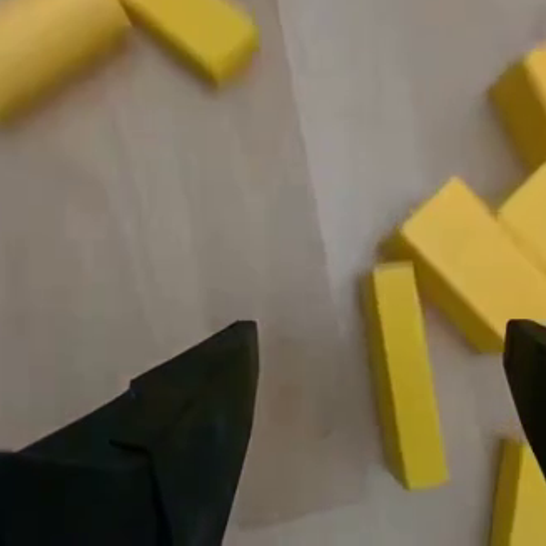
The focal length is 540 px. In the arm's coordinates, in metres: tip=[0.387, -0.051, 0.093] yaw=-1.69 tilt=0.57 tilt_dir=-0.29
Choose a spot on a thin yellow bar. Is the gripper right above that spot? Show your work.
Thin yellow bar: pixel (403, 369)
Spot straight below the gripper: (334, 350)
Gap right in the image ≈ 0.021 m
Gap up in the image ≈ -0.008 m
Image right, in the arm's axes = (cos(yaw), sin(yaw)) = (cos(-1.69), sin(-1.69)) = (-0.119, -0.993)
Image up, in the arm's axes = (-sin(yaw), cos(yaw)) = (0.993, -0.119)
Move = gap right × image right + gap up × image up = 0.021 × (-0.119, -0.993) + (-0.008) × (0.993, -0.119) = (-0.010, -0.020) m
Goal = tip + move = (0.387, -0.051) + (-0.010, -0.020) = (0.377, -0.071) m
Distance to move = √((-0.010)² + (-0.020)²) = 0.022 m
Lined up (within 0.02 m)? 0.022 ≥ 0.02, so no
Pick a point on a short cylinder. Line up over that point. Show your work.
Short cylinder: pixel (24, 35)
Spot straight below the gripper: (334, 350)
Gap right in the image ≈ -0.108 m
Gap up in the image ≈ 0.102 m
Image right, in the arm's axes = (cos(yaw), sin(yaw)) = (cos(-1.69), sin(-1.69)) = (-0.119, -0.993)
Image up, in the arm's axes = (-sin(yaw), cos(yaw)) = (0.993, -0.119)
Move = gap right × image right + gap up × image up = -0.108 × (-0.119, -0.993) + 0.102 × (0.993, -0.119) = (0.114, 0.095) m
Goal = tip + move = (0.387, -0.051) + (0.114, 0.095) = (0.501, 0.044) m
Distance to move = √(0.114² + 0.095²) = 0.148 m
Lined up before the move (within 0.02 m)? 0.148 ≥ 0.02, so no
